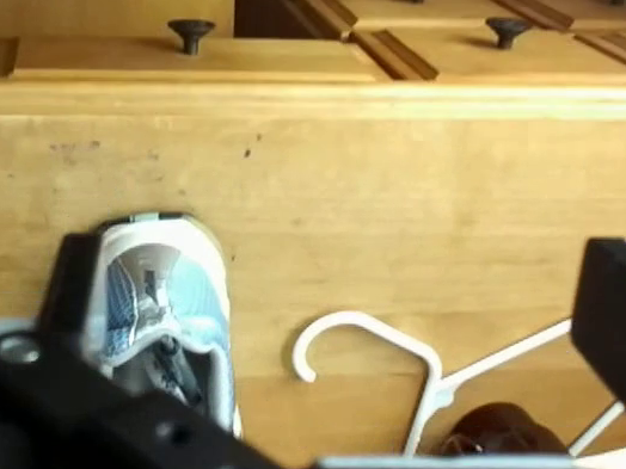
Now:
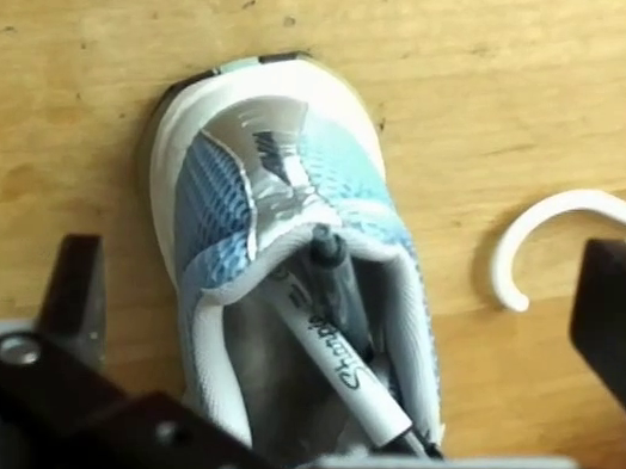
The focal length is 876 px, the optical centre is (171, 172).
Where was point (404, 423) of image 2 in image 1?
hidden
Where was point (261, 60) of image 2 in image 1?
[160, 216]
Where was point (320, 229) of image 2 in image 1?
[164, 336]
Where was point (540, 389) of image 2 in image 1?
[320, 432]
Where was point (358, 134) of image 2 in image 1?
[210, 270]
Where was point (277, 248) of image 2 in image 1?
[143, 341]
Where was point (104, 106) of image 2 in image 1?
[61, 226]
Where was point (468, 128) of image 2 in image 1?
[286, 266]
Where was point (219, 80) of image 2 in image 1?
[132, 226]
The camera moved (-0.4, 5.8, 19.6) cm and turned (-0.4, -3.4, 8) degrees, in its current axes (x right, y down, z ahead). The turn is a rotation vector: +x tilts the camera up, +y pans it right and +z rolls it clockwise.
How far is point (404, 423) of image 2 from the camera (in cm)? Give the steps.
Same point in image 1: hidden, so can't triangulate
Estimated depth ≈ 24.8 cm
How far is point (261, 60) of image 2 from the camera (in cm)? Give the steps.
Same point in image 1: (160, 216)
Lens distortion: small
Without the rotation = (160, 216) rotated by (0.4, 3.4, -8) degrees = (218, 207)
Shift in y = 207 - 60 = 147 px
Pixels from centre = 207 - 172 = 35 px
Depth = (focal length × move down - pixels from centre × move ahead) / shift = (876 × 5.8 - 35 × 19.6) / 147 = (5080.8 - 686) / 147 = 4394.8 / 147 = 29.9 cm
